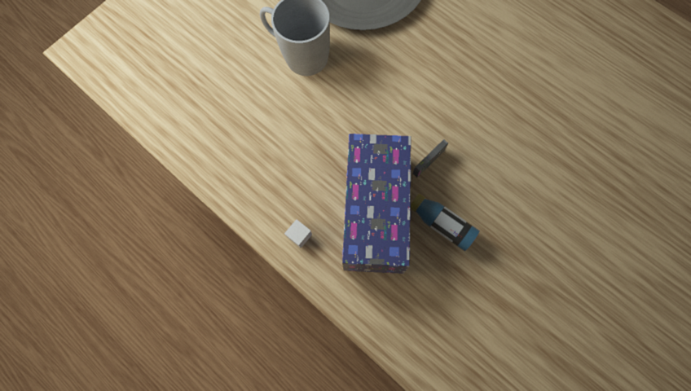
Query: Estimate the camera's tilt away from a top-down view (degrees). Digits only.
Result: 17
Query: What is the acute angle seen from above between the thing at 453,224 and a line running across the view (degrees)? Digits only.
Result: 37
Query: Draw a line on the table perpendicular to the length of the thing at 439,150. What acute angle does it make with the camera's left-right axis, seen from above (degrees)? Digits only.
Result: 49
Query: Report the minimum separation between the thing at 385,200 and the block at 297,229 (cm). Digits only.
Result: 5.7
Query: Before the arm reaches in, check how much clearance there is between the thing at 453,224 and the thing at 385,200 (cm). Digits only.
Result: 0.5
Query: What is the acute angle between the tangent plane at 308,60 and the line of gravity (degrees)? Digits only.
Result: 4
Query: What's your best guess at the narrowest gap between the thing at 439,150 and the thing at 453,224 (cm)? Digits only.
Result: 3.6
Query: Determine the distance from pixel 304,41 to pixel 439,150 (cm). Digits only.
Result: 29.2
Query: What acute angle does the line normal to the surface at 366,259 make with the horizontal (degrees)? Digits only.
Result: 88
